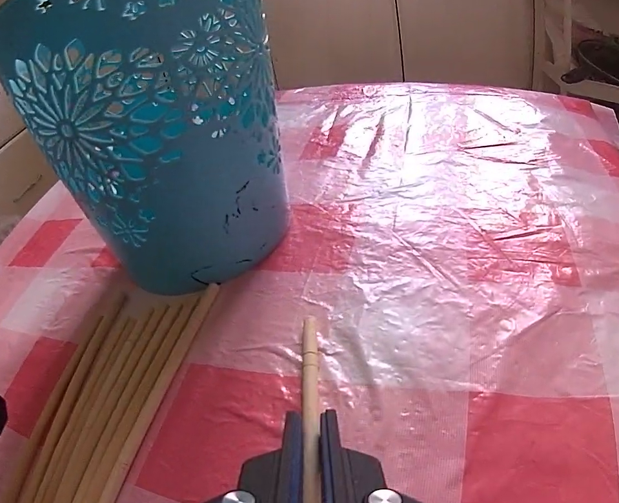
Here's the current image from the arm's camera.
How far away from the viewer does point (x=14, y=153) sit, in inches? Maybe 38.9 in.
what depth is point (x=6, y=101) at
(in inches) Around 36.9 in.
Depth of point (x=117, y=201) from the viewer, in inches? That's 6.0 in.
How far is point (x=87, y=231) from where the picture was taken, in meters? I'd estimate 0.267 m.
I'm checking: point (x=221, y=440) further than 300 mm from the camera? no
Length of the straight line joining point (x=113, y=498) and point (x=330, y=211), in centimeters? That's roughly 17.6 cm.
